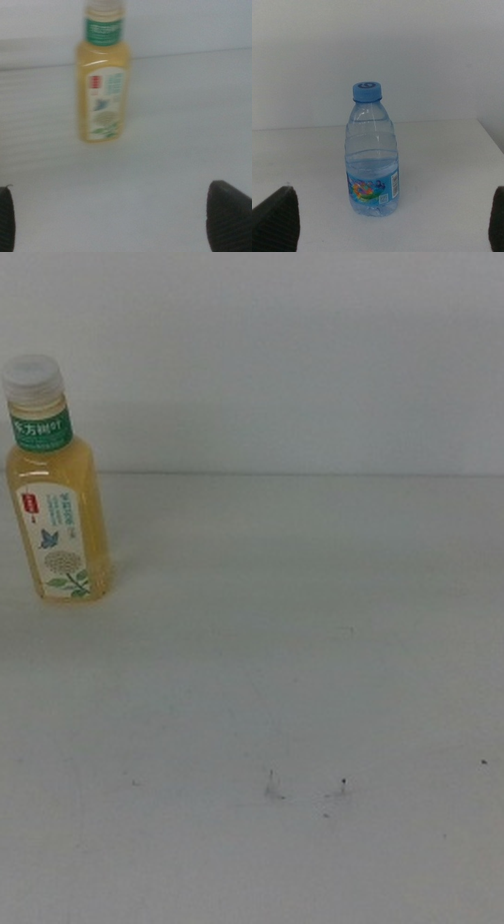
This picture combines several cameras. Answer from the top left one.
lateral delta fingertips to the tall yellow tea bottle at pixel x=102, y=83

left: 0.2 cm

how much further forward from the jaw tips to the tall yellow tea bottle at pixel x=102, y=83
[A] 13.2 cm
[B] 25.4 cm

[B]

